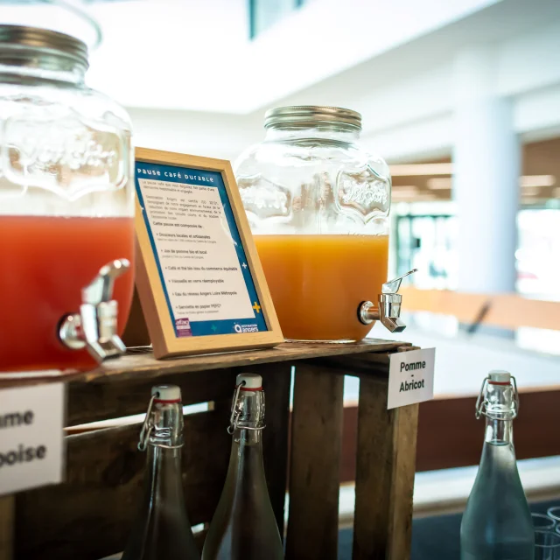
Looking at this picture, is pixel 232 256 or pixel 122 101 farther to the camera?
pixel 122 101

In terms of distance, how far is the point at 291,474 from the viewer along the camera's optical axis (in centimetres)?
105

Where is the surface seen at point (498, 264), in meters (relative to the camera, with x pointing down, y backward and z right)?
(-0.11, -4.95, 1.55)

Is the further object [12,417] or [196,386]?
[196,386]

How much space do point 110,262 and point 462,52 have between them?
15.7 ft

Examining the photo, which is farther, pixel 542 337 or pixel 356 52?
pixel 542 337

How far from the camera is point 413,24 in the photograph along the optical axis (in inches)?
176

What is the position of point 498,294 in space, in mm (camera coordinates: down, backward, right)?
(78, -3781, 1186)

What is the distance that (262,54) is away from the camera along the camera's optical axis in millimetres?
6941

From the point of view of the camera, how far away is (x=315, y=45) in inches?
228

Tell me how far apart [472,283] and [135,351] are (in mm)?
4622

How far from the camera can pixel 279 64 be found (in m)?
6.52

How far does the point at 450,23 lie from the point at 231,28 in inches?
150

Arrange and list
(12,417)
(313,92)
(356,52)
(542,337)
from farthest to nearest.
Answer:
(542,337)
(313,92)
(356,52)
(12,417)

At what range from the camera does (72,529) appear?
2.85 ft

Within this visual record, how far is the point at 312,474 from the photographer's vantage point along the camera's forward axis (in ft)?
3.36

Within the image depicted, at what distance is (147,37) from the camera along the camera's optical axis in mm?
7504

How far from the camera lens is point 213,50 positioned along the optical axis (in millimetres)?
7539

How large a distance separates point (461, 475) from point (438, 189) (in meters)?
11.3

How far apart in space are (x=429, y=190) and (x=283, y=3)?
6.63 meters

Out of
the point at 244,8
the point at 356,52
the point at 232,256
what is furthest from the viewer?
the point at 244,8

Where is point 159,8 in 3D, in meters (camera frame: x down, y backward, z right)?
(-2.90, -7.42, -1.28)

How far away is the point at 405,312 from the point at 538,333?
140 inches
